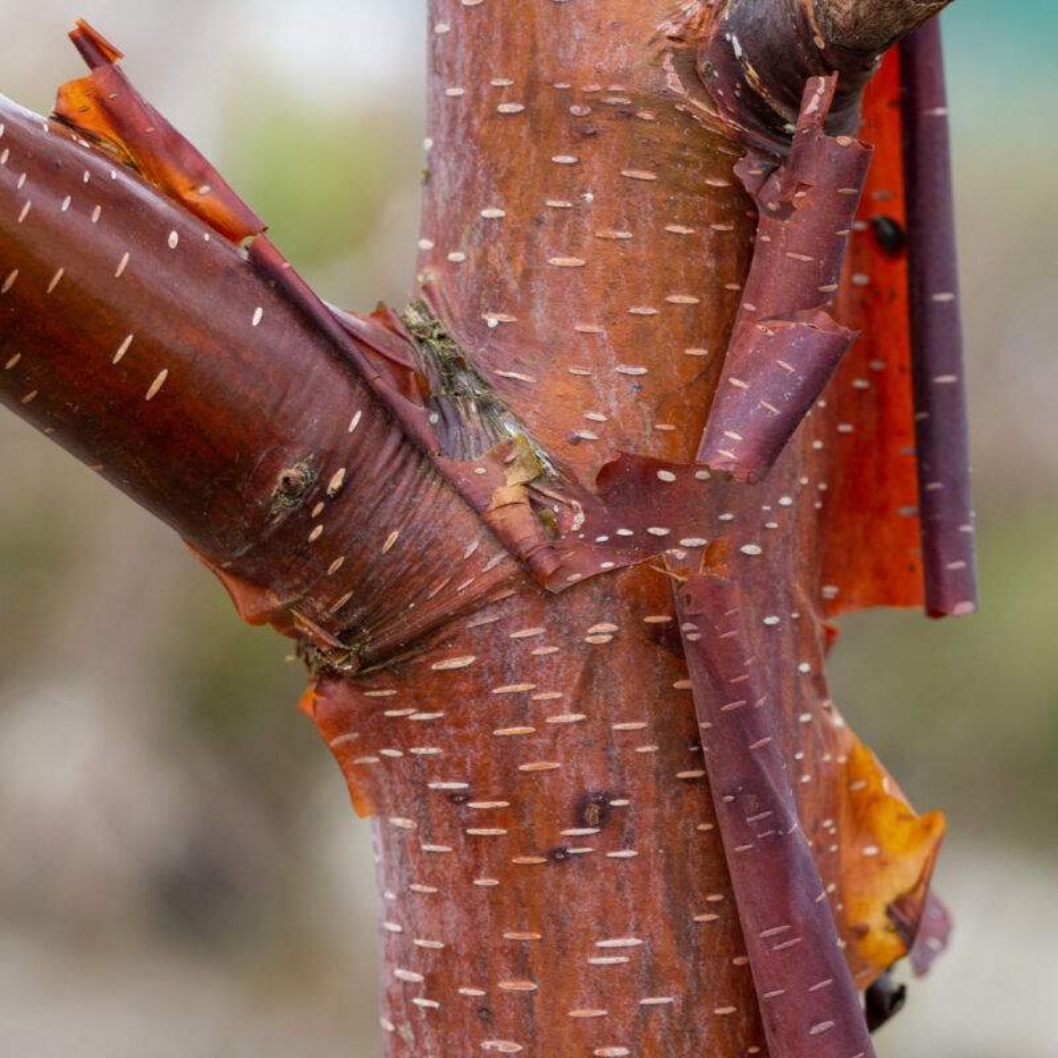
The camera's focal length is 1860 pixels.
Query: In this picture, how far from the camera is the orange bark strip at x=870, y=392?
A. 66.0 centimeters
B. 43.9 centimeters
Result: B
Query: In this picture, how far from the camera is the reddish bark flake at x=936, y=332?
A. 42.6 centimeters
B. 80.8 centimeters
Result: A
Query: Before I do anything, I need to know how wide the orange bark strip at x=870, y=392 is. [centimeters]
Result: 2.0 centimeters.
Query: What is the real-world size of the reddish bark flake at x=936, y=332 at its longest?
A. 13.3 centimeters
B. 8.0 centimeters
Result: A
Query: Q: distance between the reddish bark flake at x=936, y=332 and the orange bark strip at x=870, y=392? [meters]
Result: 0.022 meters.
